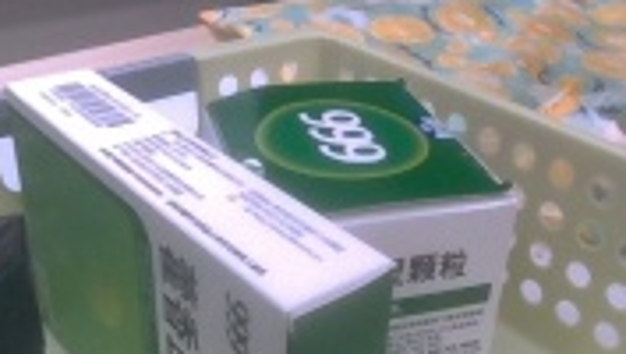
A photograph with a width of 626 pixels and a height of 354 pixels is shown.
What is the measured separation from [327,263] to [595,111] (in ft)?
1.120

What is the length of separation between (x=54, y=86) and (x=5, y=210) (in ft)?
0.200

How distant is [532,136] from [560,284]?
51 mm

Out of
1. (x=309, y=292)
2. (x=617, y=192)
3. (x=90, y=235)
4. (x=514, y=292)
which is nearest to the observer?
(x=309, y=292)

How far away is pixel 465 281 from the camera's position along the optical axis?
0.226 m

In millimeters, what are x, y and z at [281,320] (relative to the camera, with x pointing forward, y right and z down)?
(145, -6, 27)

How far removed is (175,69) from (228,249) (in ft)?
0.482

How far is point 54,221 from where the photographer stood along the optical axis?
9.04 inches

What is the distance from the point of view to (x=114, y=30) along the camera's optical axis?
176.1 cm

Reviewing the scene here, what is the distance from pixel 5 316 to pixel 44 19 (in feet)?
5.511

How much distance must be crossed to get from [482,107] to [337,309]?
14.0cm

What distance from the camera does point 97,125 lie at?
0.208 m

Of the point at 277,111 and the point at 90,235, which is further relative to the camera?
the point at 277,111

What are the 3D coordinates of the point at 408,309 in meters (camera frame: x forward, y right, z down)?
(0.223, 0.028, 0.039)

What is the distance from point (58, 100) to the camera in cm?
22.2

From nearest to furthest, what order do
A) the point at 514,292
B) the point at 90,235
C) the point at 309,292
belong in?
the point at 309,292
the point at 90,235
the point at 514,292

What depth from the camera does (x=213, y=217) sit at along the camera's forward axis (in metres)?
0.169

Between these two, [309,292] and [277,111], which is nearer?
[309,292]

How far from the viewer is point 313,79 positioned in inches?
12.88

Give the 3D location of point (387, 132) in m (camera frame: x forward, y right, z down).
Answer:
(0.245, 0.023, -0.014)

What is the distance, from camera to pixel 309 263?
0.155 metres

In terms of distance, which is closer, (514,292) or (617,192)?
(617,192)

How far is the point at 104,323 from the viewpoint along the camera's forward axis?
0.223 metres
